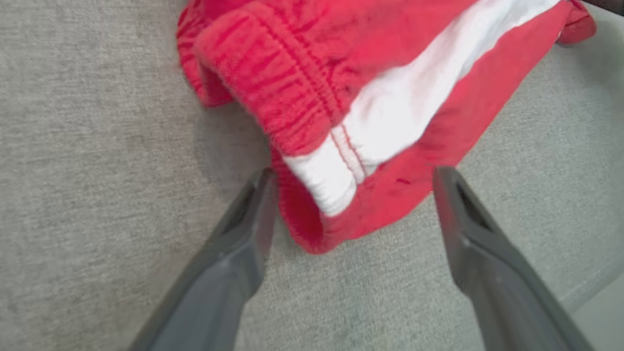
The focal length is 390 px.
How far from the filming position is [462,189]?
0.293ft

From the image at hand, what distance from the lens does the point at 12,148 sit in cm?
11.6

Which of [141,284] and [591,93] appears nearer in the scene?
[141,284]

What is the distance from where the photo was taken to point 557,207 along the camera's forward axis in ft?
0.670

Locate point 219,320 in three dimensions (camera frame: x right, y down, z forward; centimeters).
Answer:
(-1.6, 2.5, 7.1)

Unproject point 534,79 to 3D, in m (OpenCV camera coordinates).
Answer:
(0.146, -0.063, 0.234)

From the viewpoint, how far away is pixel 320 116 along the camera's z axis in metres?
0.096

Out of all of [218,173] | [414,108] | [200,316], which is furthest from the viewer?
[218,173]

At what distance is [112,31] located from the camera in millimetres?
137

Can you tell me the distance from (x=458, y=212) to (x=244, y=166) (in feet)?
0.268

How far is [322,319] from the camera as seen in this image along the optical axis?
0.454ft

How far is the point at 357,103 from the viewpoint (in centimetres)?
10.6

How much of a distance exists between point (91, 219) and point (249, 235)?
6.0 centimetres

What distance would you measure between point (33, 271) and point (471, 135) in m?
0.155

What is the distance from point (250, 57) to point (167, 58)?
0.065 m

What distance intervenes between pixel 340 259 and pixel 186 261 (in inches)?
2.11

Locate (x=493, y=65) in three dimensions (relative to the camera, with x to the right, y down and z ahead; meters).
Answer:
(0.082, -0.050, 0.164)

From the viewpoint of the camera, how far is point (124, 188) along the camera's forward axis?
124 millimetres

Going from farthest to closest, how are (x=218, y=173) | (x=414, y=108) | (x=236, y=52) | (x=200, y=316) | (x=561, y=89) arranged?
(x=561, y=89), (x=218, y=173), (x=414, y=108), (x=236, y=52), (x=200, y=316)

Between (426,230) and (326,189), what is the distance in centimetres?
8.3

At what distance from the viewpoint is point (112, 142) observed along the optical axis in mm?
127

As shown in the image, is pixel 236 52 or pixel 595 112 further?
pixel 595 112

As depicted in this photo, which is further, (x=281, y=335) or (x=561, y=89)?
(x=561, y=89)
